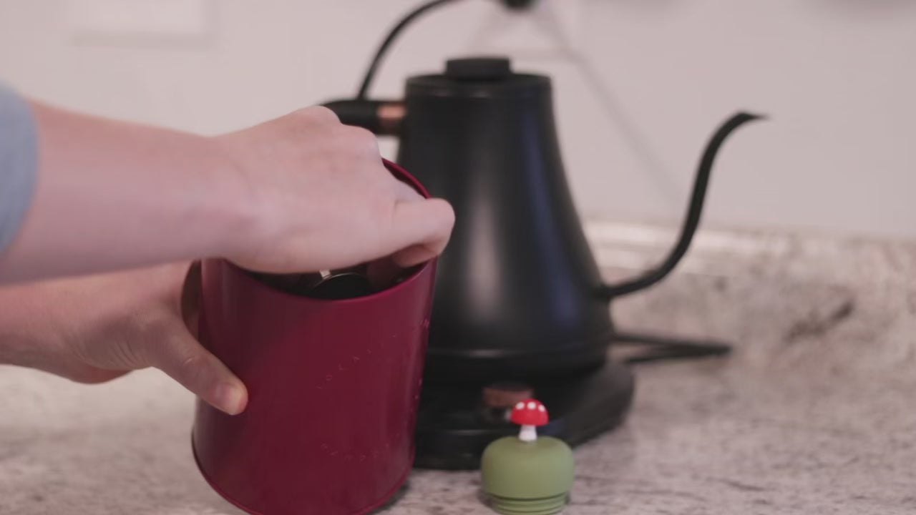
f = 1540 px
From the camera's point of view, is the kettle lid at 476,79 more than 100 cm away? no
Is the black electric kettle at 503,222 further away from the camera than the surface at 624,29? no
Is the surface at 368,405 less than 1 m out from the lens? yes
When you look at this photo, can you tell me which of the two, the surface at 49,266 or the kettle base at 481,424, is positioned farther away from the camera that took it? the kettle base at 481,424
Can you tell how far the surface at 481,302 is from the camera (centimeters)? 79.7 cm
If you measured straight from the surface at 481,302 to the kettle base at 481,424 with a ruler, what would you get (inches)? 2.6 in
